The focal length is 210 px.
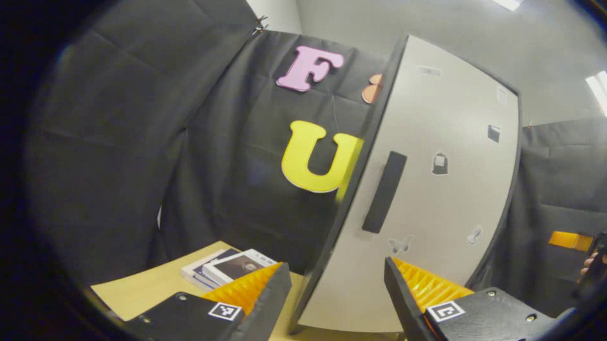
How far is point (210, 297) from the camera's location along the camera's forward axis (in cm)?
9.5

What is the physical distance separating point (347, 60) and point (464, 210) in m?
1.024

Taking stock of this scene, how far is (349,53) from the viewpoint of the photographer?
96.9 cm

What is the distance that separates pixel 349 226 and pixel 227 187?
0.720 m

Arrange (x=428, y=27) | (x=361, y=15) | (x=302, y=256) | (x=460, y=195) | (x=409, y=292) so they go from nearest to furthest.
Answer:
1. (x=409, y=292)
2. (x=460, y=195)
3. (x=302, y=256)
4. (x=428, y=27)
5. (x=361, y=15)

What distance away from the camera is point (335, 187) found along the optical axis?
85.9cm

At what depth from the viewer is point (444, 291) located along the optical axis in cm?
8.1

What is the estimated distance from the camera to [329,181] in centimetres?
86.6

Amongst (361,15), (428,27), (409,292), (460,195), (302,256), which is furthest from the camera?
(361,15)

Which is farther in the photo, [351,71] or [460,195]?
[351,71]

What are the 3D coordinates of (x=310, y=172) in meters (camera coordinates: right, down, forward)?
(0.031, 0.010, 0.888)

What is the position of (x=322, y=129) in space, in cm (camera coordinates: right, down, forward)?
(8.6, -21.4, 90.9)

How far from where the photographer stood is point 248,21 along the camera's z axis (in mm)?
951

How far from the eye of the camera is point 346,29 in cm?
192.8

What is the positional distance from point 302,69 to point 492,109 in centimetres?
91.4

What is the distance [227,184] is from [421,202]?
822 millimetres

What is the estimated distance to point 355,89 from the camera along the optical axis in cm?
94.1

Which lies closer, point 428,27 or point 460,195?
point 460,195

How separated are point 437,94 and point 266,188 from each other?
773mm

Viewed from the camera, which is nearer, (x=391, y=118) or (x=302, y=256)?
(x=391, y=118)

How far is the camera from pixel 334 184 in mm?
861

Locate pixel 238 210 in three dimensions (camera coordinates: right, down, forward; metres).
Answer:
(-0.311, 0.209, 0.911)

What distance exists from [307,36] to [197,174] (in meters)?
1.079
